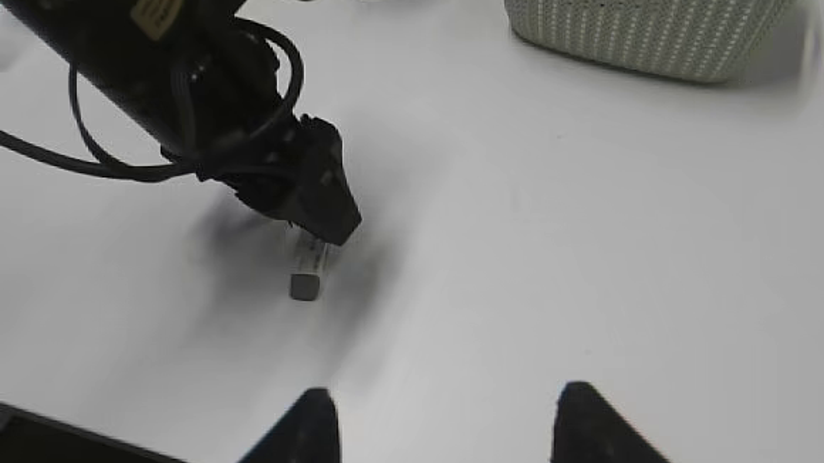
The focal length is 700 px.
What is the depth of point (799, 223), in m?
0.399
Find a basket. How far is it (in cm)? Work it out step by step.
Location: (679, 30)
Edge pixels: (516, 31), (767, 31)
Span in the image = 767 − 516 = 251 px
True span ≈ 15.8 cm
Depth = focal length × true span ÷ span in the image = 700 × 15.8 ÷ 251 = 44.1 cm
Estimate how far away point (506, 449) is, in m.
0.327
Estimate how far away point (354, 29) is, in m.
0.495
